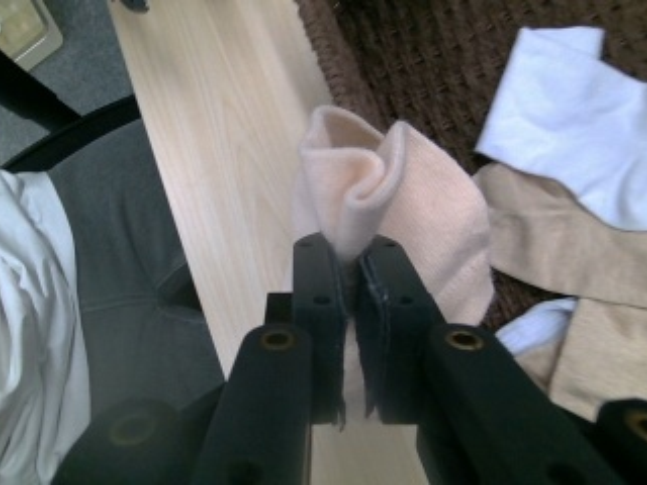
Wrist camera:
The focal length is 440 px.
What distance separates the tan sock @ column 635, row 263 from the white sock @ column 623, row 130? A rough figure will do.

roughly 8 centimetres

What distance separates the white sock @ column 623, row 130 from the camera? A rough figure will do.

roughly 26 centimetres

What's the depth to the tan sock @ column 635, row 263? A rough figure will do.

roughly 24 centimetres

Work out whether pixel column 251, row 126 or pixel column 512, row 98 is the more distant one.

pixel column 251, row 126

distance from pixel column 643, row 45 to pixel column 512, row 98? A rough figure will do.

roughly 8 centimetres

